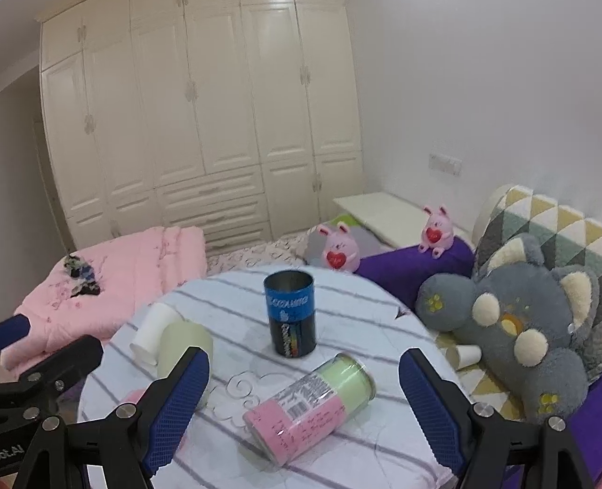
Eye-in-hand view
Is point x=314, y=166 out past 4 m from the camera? No.
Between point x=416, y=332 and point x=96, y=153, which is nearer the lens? Point x=416, y=332.
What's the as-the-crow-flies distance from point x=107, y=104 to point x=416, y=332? 2.24 m.
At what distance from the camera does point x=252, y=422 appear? 0.23 m.
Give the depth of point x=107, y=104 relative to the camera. 1.55 m.
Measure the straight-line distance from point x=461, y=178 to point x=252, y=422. 1.37 m.
